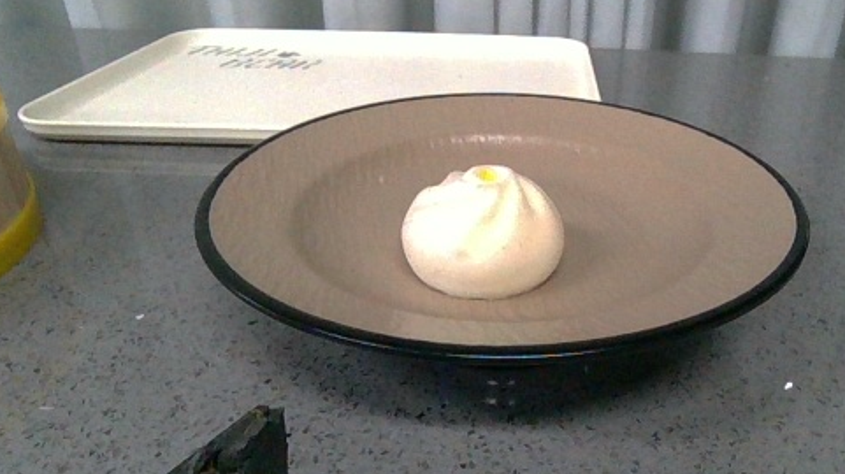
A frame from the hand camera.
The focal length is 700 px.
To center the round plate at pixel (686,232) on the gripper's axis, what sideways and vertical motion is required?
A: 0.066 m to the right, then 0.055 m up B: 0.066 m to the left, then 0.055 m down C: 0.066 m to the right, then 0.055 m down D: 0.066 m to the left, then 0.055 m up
C
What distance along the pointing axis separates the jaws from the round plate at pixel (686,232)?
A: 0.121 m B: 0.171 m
B
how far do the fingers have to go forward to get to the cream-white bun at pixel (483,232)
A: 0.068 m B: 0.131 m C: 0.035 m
B
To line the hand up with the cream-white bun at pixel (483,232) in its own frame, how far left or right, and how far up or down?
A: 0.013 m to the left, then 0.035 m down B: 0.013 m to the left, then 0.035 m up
A
